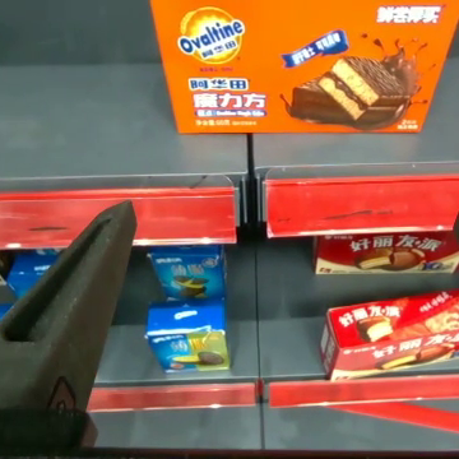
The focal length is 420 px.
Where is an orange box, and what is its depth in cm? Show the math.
Position in the image: (283, 65)
Opposite edges: (163, 66), (441, 66)
Size in pixels = 441 - 163 = 278 px
True size ≈ 17.6 cm
Distance from the camera = focal length · true size / size in pixels = 420 · 17.6 / 278 = 26.6 cm
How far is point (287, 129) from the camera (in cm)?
30.2
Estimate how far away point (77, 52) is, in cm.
35.7
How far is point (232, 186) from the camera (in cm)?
28.1
